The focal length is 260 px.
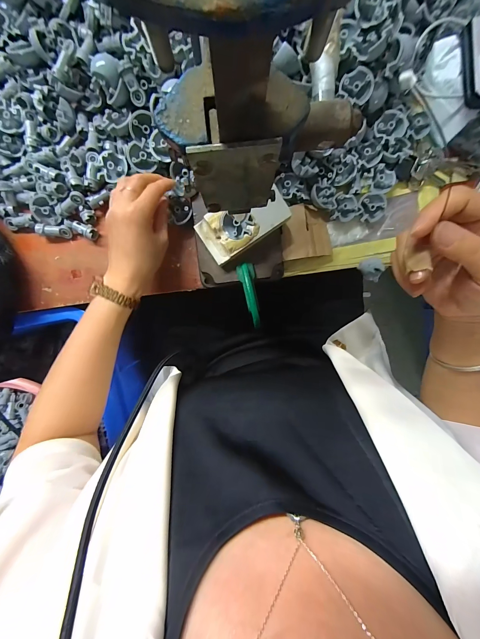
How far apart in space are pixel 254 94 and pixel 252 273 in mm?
233

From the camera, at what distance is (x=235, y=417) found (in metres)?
0.237

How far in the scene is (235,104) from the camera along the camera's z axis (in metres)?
0.115

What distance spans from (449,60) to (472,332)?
35.0 centimetres

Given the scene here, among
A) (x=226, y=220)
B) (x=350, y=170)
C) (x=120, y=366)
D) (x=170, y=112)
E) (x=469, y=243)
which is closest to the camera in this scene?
(x=170, y=112)

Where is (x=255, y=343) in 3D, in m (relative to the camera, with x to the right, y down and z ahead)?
(0.027, 0.041, 0.454)

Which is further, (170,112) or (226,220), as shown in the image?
(226,220)

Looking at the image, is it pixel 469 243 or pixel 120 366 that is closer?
pixel 469 243

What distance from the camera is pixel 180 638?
130 millimetres

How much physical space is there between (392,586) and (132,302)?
0.310m

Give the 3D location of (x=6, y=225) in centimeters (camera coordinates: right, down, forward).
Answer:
(-32.7, -13.1, 36.8)

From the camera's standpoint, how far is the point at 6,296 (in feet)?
1.173

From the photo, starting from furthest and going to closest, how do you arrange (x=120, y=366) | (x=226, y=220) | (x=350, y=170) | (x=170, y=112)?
(x=120, y=366) > (x=350, y=170) > (x=226, y=220) > (x=170, y=112)

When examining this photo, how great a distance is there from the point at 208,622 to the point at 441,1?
2.086ft

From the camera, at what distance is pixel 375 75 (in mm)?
314

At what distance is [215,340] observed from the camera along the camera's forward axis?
0.465 m

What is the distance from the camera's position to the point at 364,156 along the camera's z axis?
35.7cm

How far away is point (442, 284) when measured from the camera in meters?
0.227

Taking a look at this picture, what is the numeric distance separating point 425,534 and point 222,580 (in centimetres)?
11.5

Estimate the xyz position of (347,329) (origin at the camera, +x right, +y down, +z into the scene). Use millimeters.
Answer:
(177, 16, 432)

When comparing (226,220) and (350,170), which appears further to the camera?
(350,170)

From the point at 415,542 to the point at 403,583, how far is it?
21mm

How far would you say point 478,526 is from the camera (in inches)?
5.74
